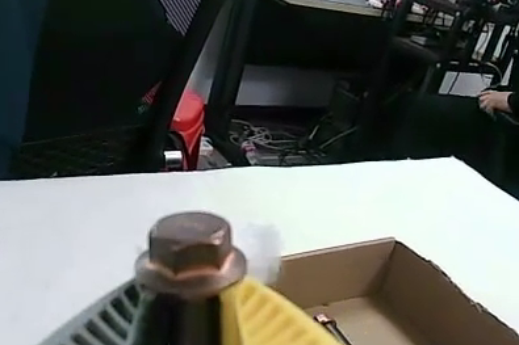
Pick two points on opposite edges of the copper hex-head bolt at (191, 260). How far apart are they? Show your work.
Physical size: about 1.6 cm
Endpoints: (191, 213), (191, 298)
Apparent size = 298 - 213 = 85 px
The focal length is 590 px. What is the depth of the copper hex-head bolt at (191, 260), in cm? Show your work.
Distance from the camera = focal length * physical size / apparent size = 590 * 1.6 / 85 = 11.1 cm
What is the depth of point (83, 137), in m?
0.852
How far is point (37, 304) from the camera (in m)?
0.394
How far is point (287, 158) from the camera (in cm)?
257.8
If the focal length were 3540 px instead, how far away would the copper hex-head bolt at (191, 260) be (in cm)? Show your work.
Distance from the camera = focal length * physical size / apparent size = 3540 * 1.6 / 85 = 66.6 cm
